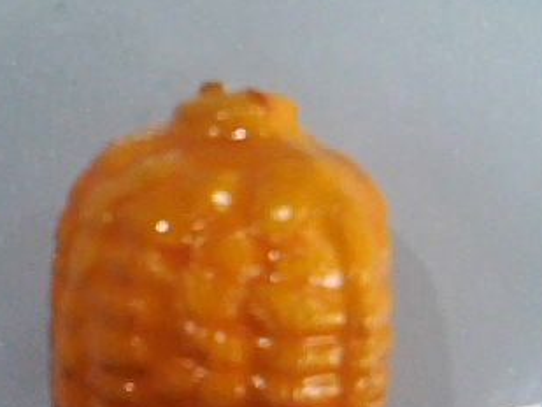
- What's the camera's distance to the surface at [504, 249], in cm? No need to be exact.
- About 14 cm
- What's the camera's distance to the surface at [337, 311], in cm? No need to be exact.
- About 10 cm
- What's the camera's distance to the surface at [306, 183], in cm? No need to be exact.
- About 10 cm
- What's the camera's distance to the surface at [253, 204], in cm? No need to be exact.
- About 9 cm
